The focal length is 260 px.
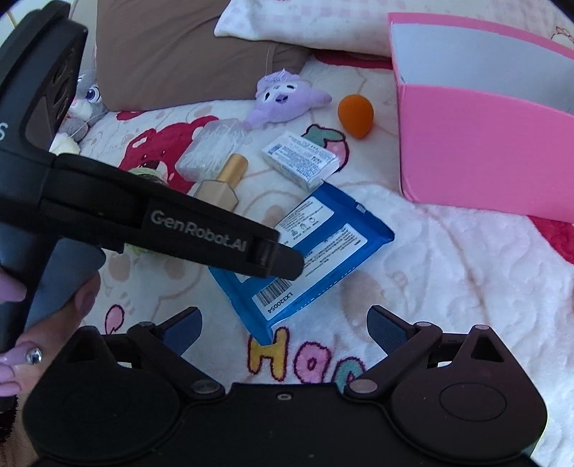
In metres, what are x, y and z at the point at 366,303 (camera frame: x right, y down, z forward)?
(0.058, 0.038, 0.178)

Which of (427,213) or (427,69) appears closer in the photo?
(427,213)

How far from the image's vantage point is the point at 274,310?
0.18m

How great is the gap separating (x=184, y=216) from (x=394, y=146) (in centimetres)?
23.7

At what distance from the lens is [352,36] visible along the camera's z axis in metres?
0.28

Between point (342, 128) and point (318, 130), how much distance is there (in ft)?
0.10

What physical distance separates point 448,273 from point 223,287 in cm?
17.1

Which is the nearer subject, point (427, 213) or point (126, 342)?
point (126, 342)

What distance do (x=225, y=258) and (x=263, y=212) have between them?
0.537 feet

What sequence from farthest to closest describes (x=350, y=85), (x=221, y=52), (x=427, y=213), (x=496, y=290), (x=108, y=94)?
(x=108, y=94) → (x=221, y=52) → (x=350, y=85) → (x=427, y=213) → (x=496, y=290)

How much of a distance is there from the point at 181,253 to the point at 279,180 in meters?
0.20

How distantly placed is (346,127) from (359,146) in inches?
1.07

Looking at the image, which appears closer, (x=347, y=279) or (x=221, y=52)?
(x=347, y=279)

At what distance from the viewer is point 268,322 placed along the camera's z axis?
174mm

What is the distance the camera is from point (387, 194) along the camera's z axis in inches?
8.48

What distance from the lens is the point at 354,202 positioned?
8.25 inches

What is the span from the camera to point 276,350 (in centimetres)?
18.1

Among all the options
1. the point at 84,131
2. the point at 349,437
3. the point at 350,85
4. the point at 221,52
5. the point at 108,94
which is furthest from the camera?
the point at 84,131

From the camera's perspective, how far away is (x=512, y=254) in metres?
0.15

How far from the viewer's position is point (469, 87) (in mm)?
237

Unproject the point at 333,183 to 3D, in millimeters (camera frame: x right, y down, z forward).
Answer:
(46, -61, 241)

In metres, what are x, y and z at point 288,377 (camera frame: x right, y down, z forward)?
(0.003, 0.088, 0.169)

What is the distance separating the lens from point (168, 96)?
17.32 inches
